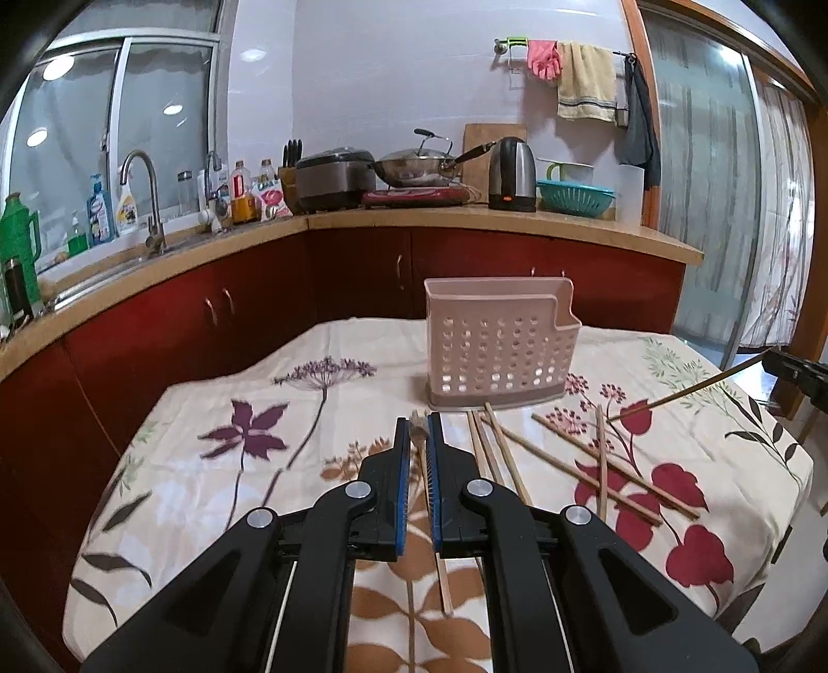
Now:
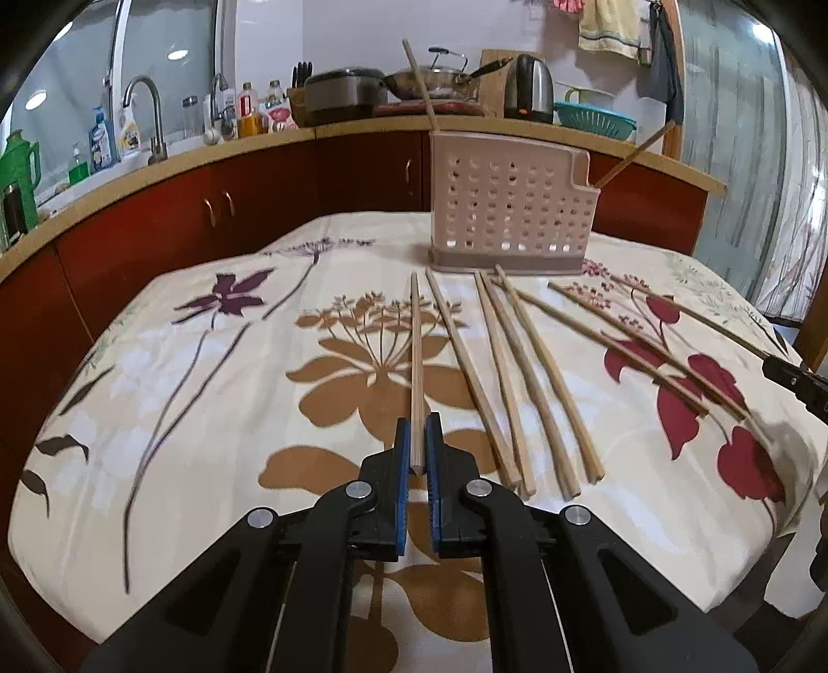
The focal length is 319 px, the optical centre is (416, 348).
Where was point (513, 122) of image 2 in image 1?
[497, 216]
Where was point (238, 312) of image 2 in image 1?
[264, 455]
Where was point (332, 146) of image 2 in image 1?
[325, 238]
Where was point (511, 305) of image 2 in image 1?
[498, 446]
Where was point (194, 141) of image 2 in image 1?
[189, 219]
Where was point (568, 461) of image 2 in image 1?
hidden
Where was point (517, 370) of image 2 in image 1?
hidden
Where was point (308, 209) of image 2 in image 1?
[304, 301]
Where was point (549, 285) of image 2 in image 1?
[532, 416]
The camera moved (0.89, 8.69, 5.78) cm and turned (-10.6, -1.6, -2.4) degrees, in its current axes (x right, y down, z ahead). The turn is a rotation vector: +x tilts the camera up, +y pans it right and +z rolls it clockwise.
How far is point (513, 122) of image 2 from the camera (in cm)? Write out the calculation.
In image 1: (497, 216)
Lens distortion: too large to triangulate
Depth ≈ 56.1 cm
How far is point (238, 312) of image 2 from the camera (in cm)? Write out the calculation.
In image 1: (264, 455)
Lens distortion: too large to triangulate
Depth ≈ 27.5 cm
